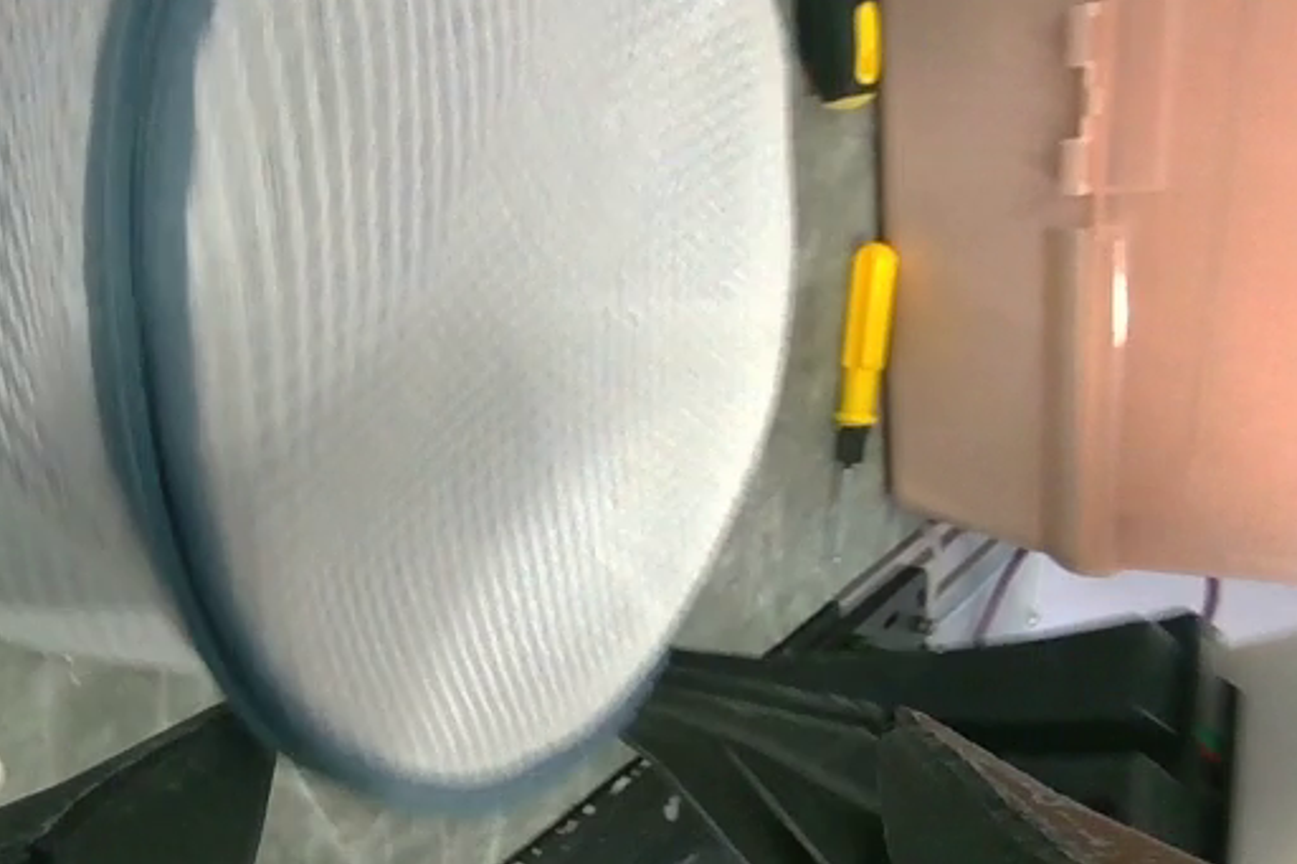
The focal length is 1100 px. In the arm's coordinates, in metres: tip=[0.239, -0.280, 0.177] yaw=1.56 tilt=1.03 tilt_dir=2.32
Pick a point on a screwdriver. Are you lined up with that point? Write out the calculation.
Screwdriver: at (875, 267)
Going straight down, the gripper lands at: (429, 679)
Offset right in the image ≈ 0.368 m
Offset up in the image ≈ 0.075 m
Image right, in the arm's axes = (cos(yaw), sin(yaw)) = (cos(1.56), sin(1.56)) = (0.011, 1.000)
Image up, in the arm's axes = (-sin(yaw), cos(yaw)) = (-1.000, 0.011)
Move = offset right · image right + offset up · image up = 0.368 · (0.011, 1.000) + 0.075 · (-1.000, 0.011) = (-0.071, 0.369) m
Target = tip + move = (0.239, -0.280) + (-0.071, 0.369) = (0.168, 0.089) m
Distance to move = √((-0.071)² + 0.369²) = 0.376 m
Lined up (within 0.02 m)? 0.376 ≥ 0.02, so no
